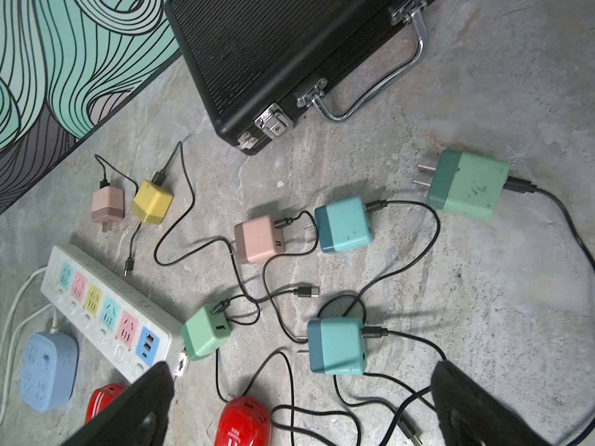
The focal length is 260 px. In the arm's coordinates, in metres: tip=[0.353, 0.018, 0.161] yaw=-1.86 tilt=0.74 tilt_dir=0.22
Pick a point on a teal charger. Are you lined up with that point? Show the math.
Teal charger: pixel (337, 346)
Where the gripper would land if lowered straight down: (368, 318)
Gap right in the image ≈ -0.021 m
Gap up in the image ≈ -0.019 m
Image right, in the arm's axes = (cos(yaw), sin(yaw)) = (cos(-1.86), sin(-1.86)) = (-0.285, -0.958)
Image up, in the arm's axes = (-sin(yaw), cos(yaw)) = (0.958, -0.285)
Move = gap right · image right + gap up · image up = -0.021 · (-0.285, -0.958) + (-0.019) · (0.958, -0.285) = (-0.012, 0.026) m
New position = tip + move = (0.353, 0.018) + (-0.012, 0.026) = (0.341, 0.044) m
Length of the move = √((-0.012)² + 0.026²) = 0.029 m
Lined up (within 0.02 m)? 0.029 ≥ 0.02, so no
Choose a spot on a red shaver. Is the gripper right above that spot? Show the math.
Red shaver: pixel (240, 433)
Where the gripper would land if lowered straight down: (368, 318)
Gap right in the image ≈ -0.116 m
Gap up in the image ≈ -0.101 m
Image right, in the arm's axes = (cos(yaw), sin(yaw)) = (cos(-1.86), sin(-1.86)) = (-0.285, -0.958)
Image up, in the arm's axes = (-sin(yaw), cos(yaw)) = (0.958, -0.285)
Move = gap right · image right + gap up · image up = -0.116 · (-0.285, -0.958) + (-0.101) · (0.958, -0.285) = (-0.064, 0.140) m
New position = tip + move = (0.353, 0.018) + (-0.064, 0.140) = (0.289, 0.158) m
Length of the move = √((-0.064)² + 0.140²) = 0.154 m
Lined up (within 0.02 m)? 0.154 ≥ 0.02, so no
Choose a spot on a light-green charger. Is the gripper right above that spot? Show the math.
Light-green charger: pixel (206, 333)
Where the gripper would land if lowered straight down: (368, 318)
Gap right in the image ≈ -0.164 m
Gap up in the image ≈ -0.022 m
Image right, in the arm's axes = (cos(yaw), sin(yaw)) = (cos(-1.86), sin(-1.86)) = (-0.285, -0.958)
Image up, in the arm's axes = (-sin(yaw), cos(yaw)) = (0.958, -0.285)
Move = gap right · image right + gap up · image up = -0.164 · (-0.285, -0.958) + (-0.022) · (0.958, -0.285) = (0.026, 0.163) m
New position = tip + move = (0.353, 0.018) + (0.026, 0.163) = (0.379, 0.181) m
Length of the move = √(0.026² + 0.163²) = 0.165 m
Lined up (within 0.02 m)? 0.165 ≥ 0.02, so no
